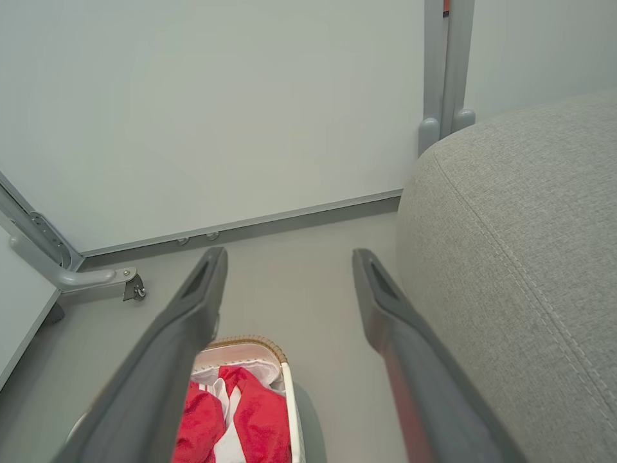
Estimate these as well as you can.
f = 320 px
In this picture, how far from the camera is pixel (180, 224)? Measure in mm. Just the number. 788
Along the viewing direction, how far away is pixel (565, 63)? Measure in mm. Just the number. 602
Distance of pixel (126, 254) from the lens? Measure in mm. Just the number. 914
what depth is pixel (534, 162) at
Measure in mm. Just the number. 305
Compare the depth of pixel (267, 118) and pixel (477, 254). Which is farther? pixel (267, 118)
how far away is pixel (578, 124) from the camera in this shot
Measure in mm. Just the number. 325
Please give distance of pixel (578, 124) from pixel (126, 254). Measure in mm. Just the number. 1025
